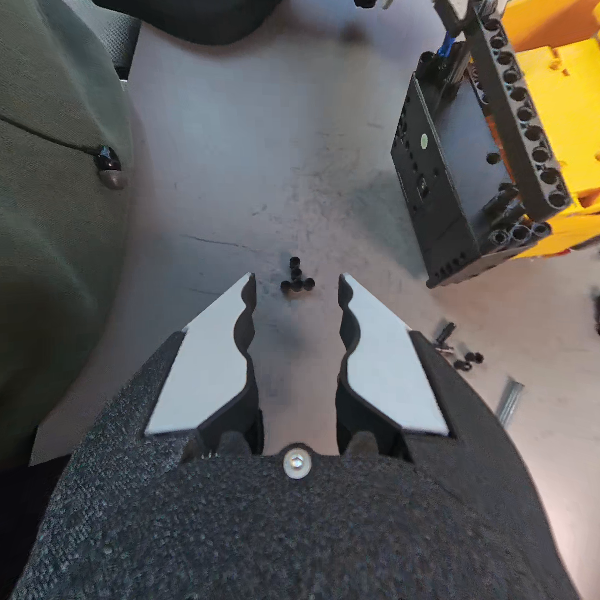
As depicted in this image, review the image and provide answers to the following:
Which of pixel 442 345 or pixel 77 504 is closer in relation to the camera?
pixel 77 504

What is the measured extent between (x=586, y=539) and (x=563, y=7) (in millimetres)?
285

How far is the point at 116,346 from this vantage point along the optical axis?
0.167 metres

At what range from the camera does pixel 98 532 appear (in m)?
0.043

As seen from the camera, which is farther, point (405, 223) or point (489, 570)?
point (405, 223)

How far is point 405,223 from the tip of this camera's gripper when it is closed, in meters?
0.095

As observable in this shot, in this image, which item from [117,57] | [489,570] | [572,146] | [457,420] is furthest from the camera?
[117,57]

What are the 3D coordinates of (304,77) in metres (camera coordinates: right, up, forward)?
(0.003, 0.181, 0.206)

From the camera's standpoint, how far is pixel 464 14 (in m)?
0.097

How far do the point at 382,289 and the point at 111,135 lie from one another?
20.8 cm

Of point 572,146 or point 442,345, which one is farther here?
point 442,345

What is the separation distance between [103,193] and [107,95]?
3.11 inches

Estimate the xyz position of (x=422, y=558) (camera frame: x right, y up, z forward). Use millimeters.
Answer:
(19, -41, 40)

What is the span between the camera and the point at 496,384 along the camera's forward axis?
0.554ft

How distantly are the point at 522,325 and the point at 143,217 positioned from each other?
0.917 feet

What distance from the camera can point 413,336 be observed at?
3.54 inches

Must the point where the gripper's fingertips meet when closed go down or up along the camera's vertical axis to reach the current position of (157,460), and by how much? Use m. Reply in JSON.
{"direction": "down", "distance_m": 0.050}

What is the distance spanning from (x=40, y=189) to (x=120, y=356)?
3.98 inches

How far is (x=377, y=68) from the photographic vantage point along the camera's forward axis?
0.209 meters

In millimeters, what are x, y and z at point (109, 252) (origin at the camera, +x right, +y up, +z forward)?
(-120, 30, 159)

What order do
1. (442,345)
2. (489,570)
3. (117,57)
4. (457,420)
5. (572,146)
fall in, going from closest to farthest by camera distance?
(489,570)
(457,420)
(572,146)
(442,345)
(117,57)

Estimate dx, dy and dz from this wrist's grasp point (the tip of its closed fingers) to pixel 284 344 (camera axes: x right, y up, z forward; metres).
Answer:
(-0.010, -0.044, 0.018)

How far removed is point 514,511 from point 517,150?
0.338ft

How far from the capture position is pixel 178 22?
19.8cm

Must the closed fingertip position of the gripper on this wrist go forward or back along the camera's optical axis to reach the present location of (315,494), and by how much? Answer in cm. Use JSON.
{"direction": "back", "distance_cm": 10.5}

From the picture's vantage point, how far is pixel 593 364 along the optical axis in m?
0.172

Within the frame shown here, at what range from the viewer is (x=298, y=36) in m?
0.212
